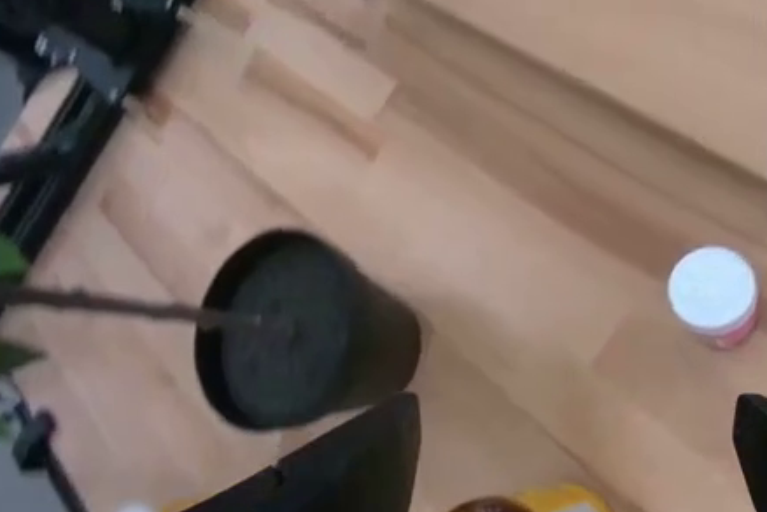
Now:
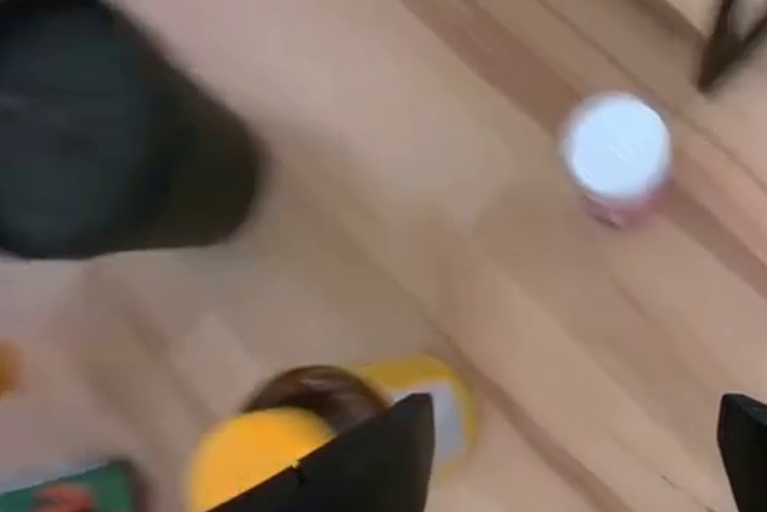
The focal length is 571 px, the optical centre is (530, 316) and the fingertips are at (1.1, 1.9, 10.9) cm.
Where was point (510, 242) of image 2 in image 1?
[629, 374]
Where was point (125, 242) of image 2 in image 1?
[328, 410]
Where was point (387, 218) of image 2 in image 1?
[521, 364]
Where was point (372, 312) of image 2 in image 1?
[516, 449]
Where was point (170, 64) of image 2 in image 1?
[363, 278]
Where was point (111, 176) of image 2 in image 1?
[319, 362]
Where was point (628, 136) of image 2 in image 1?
[718, 280]
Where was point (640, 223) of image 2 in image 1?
[743, 342]
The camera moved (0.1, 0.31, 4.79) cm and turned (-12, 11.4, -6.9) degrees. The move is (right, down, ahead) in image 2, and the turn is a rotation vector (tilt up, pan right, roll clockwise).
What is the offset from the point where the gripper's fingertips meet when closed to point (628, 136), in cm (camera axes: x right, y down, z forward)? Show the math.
Same point in image 1: (718, 280)
Lens distortion: small
Corrected for the turn = (718, 280) rotated by (12, -11.4, 6.9) degrees = (612, 177)
Parallax in y = 177 - 136 = 41 px
Pixels from centre = 177 - 316 = -139 px
Depth = (focal length × move down - pixels from centre × move ahead) / parallax = (571 × 0.31 - (-139) × 4.79) / 41 = (177.01 - (-665.81)) / 41 = 842.82 / 41 = 20.6 cm
Right of the camera = (x - centre x) × depth / focal length = (628 - 530) × 20.6 / 571 = 3.5 cm
Down from the camera = (y - centre y) × depth / focal length = (136 - 316) × 20.6 / 571 = -6.5 cm
From the fingertips = (right, down, depth) - fingertips = (3.5, -6.5, 20.6) - (1.1, 1.9, 10.9) = (2.4, -8.4, 9.7) cm
Between the fingers? no
